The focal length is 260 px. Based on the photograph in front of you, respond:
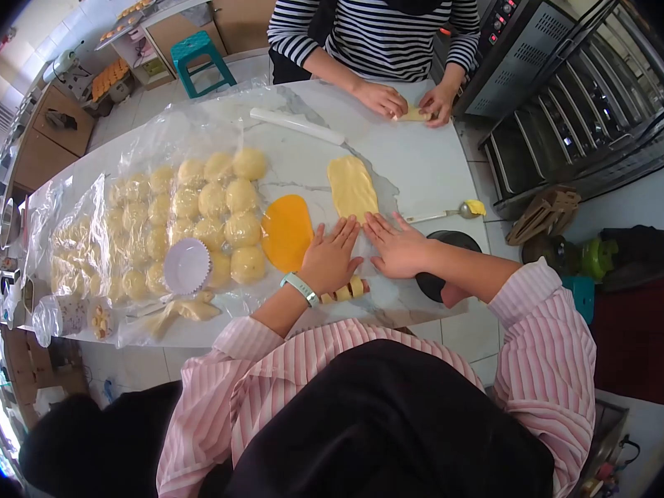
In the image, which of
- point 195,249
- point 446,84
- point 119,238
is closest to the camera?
point 195,249

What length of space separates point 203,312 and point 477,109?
168.4 cm

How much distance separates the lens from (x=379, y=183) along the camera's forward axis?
495mm

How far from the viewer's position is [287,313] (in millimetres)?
362

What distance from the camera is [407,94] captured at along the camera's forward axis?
534mm

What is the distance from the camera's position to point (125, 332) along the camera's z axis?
0.39 m

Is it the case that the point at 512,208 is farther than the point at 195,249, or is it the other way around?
the point at 512,208

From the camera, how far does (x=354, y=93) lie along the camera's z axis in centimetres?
48.1

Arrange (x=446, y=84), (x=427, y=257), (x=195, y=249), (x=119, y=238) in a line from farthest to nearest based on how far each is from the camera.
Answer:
(x=446, y=84)
(x=119, y=238)
(x=195, y=249)
(x=427, y=257)

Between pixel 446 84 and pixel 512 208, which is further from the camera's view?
pixel 512 208

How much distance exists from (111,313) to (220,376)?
1.468 feet

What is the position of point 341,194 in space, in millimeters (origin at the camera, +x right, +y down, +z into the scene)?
(19, -105, 491)

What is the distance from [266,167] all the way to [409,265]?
345 mm

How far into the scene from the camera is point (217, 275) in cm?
44.2

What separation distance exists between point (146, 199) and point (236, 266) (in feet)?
0.89

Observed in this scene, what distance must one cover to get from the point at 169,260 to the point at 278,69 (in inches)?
52.06

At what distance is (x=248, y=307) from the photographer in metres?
0.47

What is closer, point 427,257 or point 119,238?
point 427,257

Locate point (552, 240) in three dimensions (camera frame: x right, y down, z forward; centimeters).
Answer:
(130.1, -5.7, 109.3)

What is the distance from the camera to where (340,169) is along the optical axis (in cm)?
49.9

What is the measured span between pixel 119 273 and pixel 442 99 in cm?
82.4

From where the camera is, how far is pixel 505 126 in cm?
106.3

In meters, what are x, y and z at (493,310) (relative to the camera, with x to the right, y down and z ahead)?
(0.225, 0.085, 0.298)
